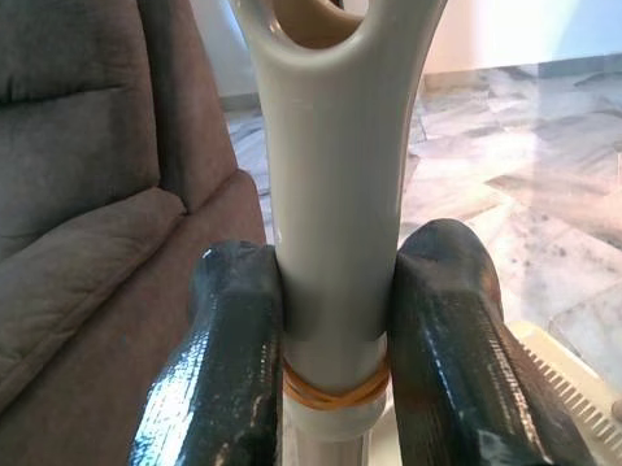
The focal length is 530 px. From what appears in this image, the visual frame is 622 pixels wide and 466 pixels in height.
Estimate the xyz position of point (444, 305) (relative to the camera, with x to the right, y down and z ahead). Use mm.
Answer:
(18, 10, 74)

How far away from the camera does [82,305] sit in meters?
0.714

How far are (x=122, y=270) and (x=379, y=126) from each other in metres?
0.767

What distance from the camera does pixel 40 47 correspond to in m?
0.811

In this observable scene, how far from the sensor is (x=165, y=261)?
857 millimetres

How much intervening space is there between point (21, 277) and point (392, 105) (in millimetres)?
772

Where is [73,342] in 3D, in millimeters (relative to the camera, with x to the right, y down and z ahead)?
(-317, 146, 693)

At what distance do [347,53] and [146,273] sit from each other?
80.4cm

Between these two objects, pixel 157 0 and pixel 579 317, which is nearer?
pixel 157 0

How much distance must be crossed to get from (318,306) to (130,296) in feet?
2.488

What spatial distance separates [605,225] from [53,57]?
4.415ft

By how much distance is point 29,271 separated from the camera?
28.49 inches

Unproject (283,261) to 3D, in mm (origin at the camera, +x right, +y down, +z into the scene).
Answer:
(-5, 5, 88)

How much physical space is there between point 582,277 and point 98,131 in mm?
1104

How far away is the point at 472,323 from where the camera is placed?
6.9 centimetres

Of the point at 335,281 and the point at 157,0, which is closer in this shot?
the point at 335,281

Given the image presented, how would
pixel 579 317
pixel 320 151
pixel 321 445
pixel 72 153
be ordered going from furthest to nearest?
pixel 579 317
pixel 72 153
pixel 321 445
pixel 320 151

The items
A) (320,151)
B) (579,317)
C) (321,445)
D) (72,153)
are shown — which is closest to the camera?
(320,151)

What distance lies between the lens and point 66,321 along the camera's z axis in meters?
0.686

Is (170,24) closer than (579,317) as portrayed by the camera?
Yes

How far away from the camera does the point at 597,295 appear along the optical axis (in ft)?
3.949

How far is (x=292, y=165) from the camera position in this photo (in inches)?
2.97

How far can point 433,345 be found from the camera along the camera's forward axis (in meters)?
0.069
